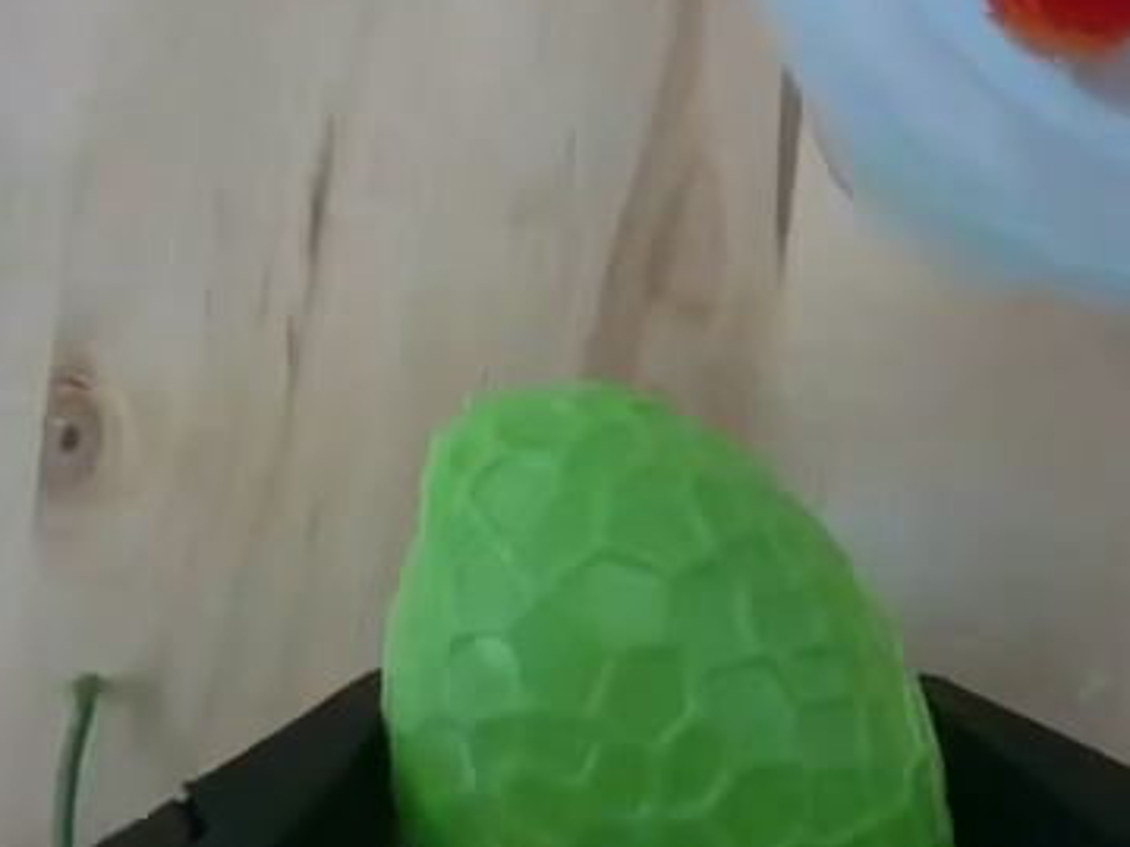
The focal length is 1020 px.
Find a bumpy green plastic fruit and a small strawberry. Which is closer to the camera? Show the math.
Bumpy green plastic fruit: at (665, 738), depth ≈ 7.4 cm
Small strawberry: at (1071, 7), depth ≈ 10.8 cm
Comparison: 7.4 < 10.8
Answer: bumpy green plastic fruit
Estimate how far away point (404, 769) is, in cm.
8.5
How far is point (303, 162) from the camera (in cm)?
12.4
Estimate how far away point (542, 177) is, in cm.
12.1
